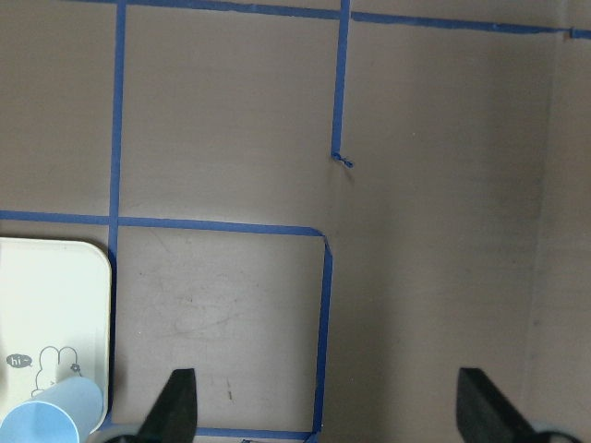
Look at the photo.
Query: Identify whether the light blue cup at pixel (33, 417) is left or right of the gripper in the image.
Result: With the gripper as reference, the light blue cup at pixel (33, 417) sits to the left.
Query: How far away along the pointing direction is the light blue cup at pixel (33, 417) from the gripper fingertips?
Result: Depth-wise, along the approach, the light blue cup at pixel (33, 417) lies in front of the fingers by 25.9 cm.
